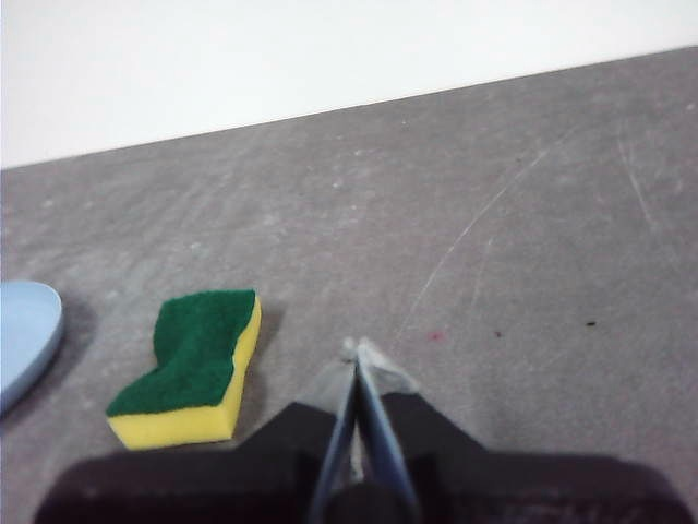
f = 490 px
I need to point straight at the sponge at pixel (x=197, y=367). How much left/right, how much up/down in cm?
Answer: 9.1 centimetres left and 8.6 centimetres down.
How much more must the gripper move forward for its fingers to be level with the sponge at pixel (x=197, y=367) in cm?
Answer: 12.6 centimetres.
